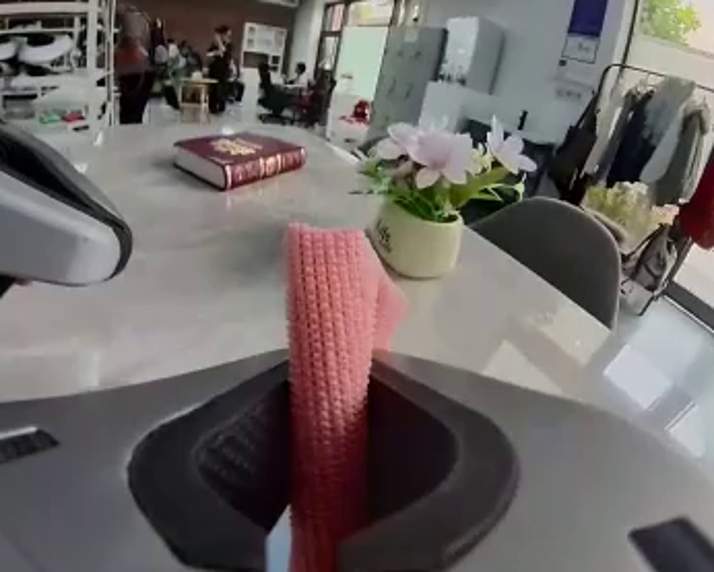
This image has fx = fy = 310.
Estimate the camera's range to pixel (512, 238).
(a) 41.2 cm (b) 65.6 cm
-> b
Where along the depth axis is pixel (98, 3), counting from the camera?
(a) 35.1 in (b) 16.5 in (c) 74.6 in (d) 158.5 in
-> a
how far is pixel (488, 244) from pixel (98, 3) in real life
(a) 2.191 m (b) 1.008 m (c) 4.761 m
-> a
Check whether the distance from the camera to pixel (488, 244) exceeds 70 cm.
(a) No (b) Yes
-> a
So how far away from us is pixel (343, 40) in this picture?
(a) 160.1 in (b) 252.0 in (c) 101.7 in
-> a
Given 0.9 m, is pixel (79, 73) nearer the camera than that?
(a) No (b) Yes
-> a
